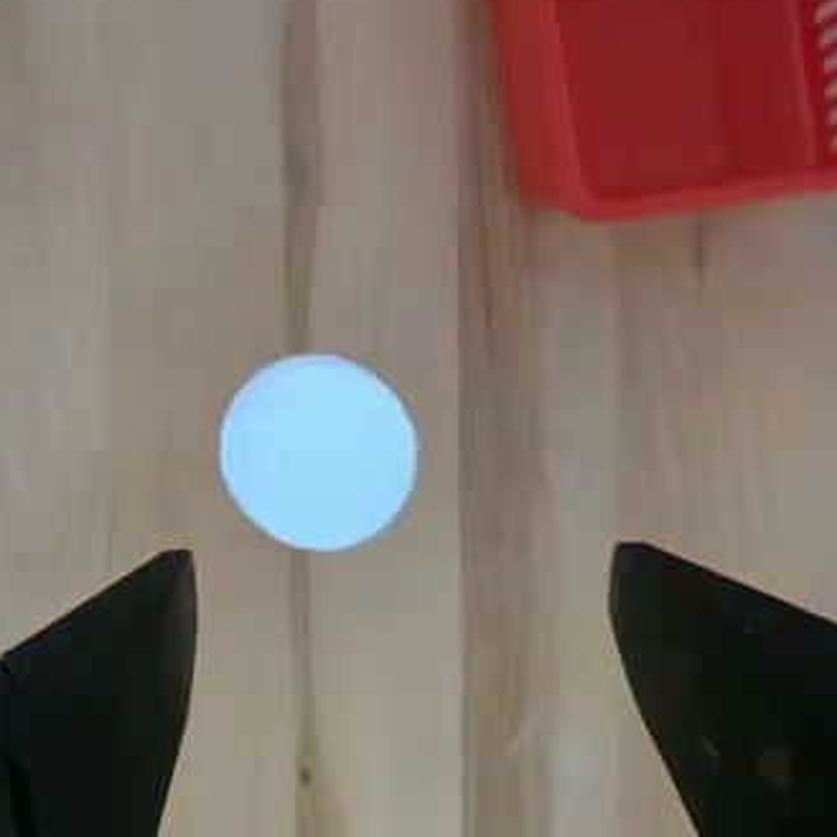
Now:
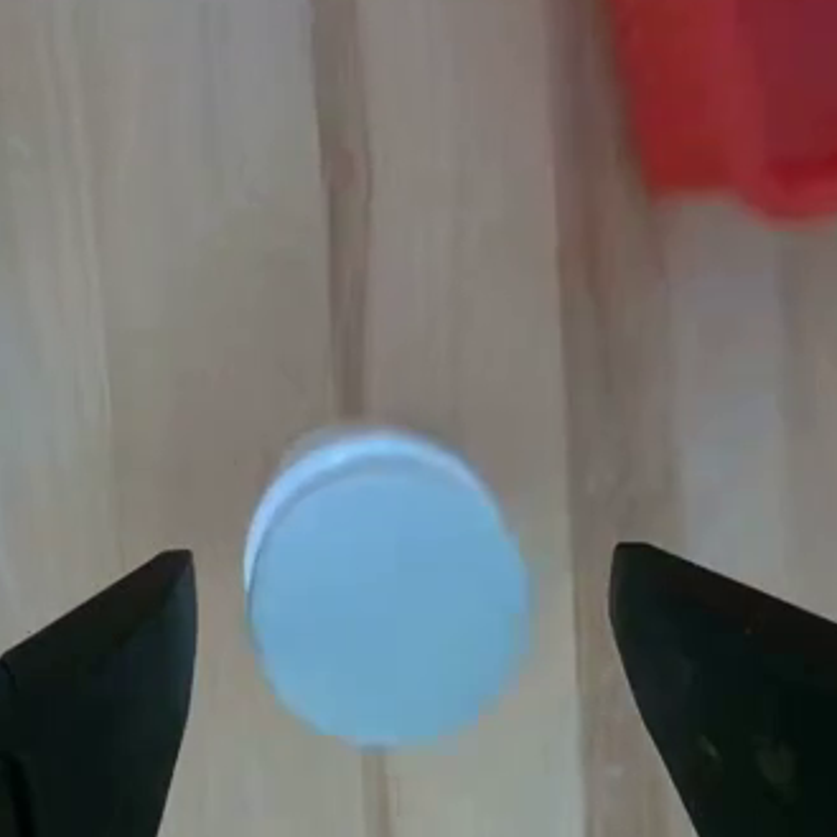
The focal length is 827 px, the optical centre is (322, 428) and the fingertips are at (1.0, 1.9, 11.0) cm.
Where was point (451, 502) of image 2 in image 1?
[373, 407]
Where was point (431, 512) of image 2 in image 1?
[360, 416]
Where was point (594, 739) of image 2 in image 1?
[472, 626]
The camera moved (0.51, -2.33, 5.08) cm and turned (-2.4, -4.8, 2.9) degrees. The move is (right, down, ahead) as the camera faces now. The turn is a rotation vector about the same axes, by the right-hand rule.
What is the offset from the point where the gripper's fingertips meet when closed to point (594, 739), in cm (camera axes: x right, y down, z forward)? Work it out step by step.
Same point in image 1: (472, 626)
Lens distortion: small
With the camera's turn undone = (472, 626) rotated by (2.4, 4.8, -2.9) degrees = (552, 584)
Shift in y = 584 - 739 = -155 px
Pixels from centre = 584 - 428 = 156 px
Depth = (focal length * move down - pixels from centre * move ahead) / shift = (827 * (-2.33) - 156 * 5.08) / (-155) = (-1926.91 - 792.48) / (-155) = -2719.39 / (-155) = 17.5 cm
Right of the camera = (x - centre x) * depth / focal length = (594 - 322) * 17.5 / 827 = 5.8 cm
Down from the camera = (y - centre y) * depth / focal length = (739 - 428) * 17.5 / 827 = 6.6 cm
From the fingertips = (right, down, depth) - fingertips = (5.8, 6.6, 17.5) - (1.0, 1.9, 11.0) = (4.8, 4.7, 6.5) cm
Is that point where the fingertips would close? no
